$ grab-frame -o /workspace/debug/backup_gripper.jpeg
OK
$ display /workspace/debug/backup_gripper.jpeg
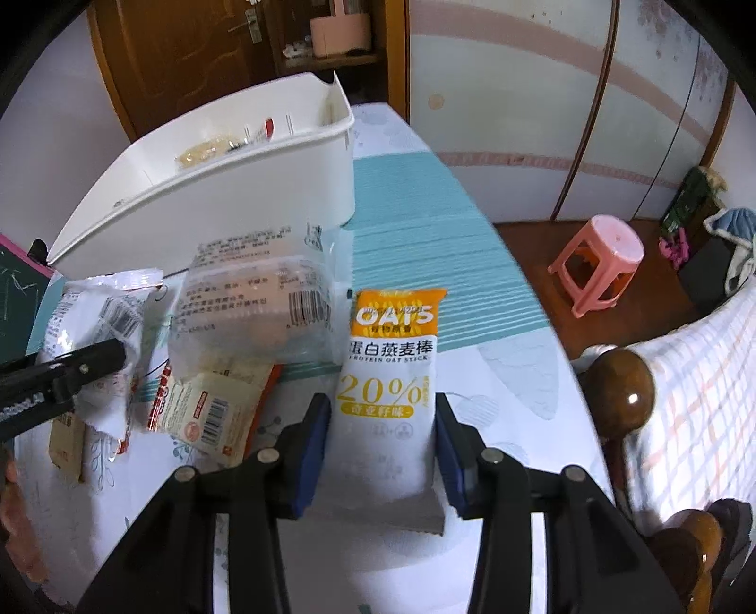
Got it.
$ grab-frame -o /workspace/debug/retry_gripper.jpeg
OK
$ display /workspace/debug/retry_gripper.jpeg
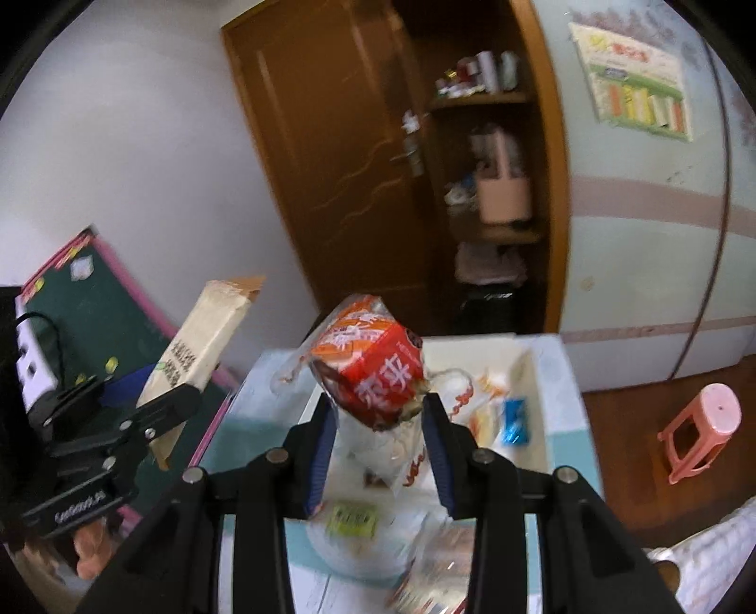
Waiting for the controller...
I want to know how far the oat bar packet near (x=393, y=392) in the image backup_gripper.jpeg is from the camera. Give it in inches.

4.3 inches

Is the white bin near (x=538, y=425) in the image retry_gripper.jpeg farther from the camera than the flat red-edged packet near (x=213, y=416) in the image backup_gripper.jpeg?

yes

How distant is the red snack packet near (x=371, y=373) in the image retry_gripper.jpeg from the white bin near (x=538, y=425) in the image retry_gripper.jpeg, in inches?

11.4 inches

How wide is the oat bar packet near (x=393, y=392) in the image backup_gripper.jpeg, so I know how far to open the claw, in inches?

1.5 inches

